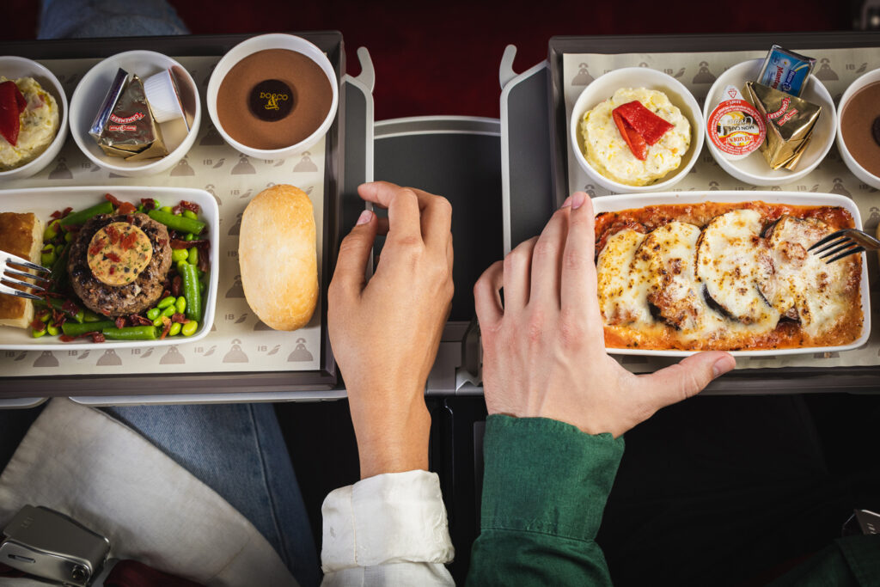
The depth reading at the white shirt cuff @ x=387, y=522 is 456 millimetres.
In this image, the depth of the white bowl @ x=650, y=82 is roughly 553 millimetres.
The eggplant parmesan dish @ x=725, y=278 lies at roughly 514 millimetres from the camera.
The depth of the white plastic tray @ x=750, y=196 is 524 millimetres.
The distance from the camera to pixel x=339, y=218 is 559 millimetres.
